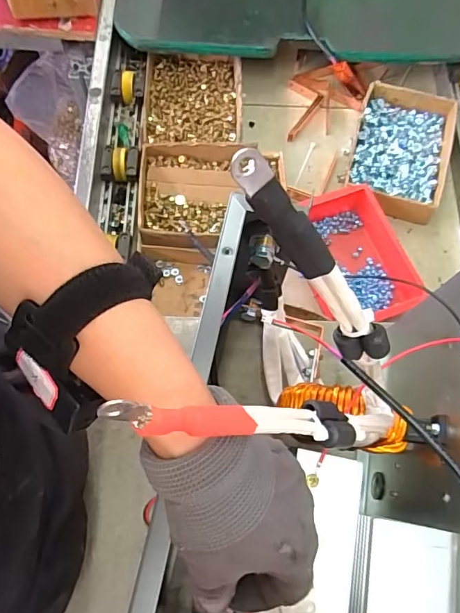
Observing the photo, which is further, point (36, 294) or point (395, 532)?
point (395, 532)

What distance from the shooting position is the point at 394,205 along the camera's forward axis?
0.704 m

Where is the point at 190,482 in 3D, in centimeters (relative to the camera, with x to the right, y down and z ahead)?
(-1.8, 8.0, 19.8)

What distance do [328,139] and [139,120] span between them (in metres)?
0.313

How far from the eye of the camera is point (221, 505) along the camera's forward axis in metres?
0.200

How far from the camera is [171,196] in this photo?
0.693 m

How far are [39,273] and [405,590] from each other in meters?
0.300

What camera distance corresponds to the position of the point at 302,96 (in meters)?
0.803

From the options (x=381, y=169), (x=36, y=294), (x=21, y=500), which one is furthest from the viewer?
(x=381, y=169)

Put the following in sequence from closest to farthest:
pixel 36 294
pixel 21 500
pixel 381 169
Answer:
pixel 36 294 → pixel 21 500 → pixel 381 169

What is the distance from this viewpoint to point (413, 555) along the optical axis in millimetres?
299

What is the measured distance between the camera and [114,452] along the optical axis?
0.501m

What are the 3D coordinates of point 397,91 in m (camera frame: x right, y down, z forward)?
(0.275, -0.350, 0.769)

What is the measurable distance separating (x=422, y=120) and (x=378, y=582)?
72.0 cm

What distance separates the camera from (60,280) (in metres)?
0.208

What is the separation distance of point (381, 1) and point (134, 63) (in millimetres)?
421

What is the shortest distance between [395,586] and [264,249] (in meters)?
0.267

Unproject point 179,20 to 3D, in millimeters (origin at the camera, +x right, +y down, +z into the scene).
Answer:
(-90, -500, 833)

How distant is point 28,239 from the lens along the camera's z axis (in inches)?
8.13

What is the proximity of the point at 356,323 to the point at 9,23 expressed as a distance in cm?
80.4

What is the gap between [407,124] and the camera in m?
0.771

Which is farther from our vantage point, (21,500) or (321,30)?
(321,30)

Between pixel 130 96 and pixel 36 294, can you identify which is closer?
pixel 36 294
